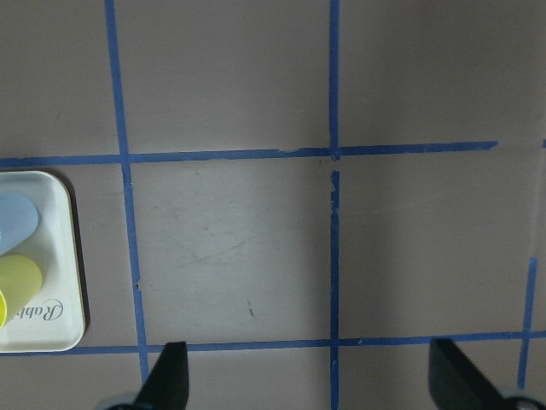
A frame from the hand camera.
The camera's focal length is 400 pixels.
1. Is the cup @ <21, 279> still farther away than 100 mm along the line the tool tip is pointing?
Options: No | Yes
Yes
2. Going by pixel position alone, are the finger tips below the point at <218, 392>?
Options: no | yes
no
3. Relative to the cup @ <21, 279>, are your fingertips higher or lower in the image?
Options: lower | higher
lower
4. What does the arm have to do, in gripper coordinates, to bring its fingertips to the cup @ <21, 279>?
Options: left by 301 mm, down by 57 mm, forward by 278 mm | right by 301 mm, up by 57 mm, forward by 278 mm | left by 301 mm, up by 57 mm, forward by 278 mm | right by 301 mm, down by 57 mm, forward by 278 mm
left by 301 mm, down by 57 mm, forward by 278 mm
